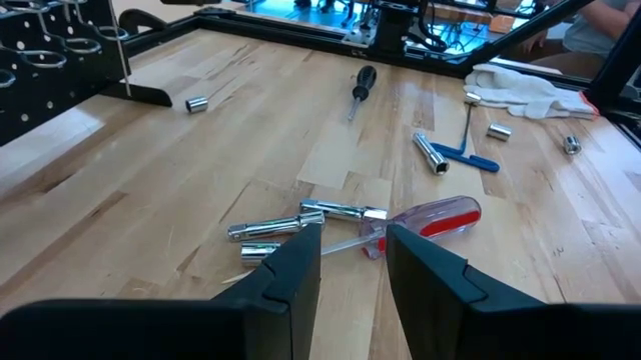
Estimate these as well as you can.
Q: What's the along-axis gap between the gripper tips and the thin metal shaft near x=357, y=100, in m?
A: About 0.349 m, forward only.
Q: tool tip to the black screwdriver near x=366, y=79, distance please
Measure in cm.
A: That's about 39.2 cm.
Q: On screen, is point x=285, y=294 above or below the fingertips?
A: Point x=285, y=294 appears below the fingertips in the picture.
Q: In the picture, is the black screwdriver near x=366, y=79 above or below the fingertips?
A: The black screwdriver near x=366, y=79 appears above the fingertips in the picture.
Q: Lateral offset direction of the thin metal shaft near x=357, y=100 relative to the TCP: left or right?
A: Right.
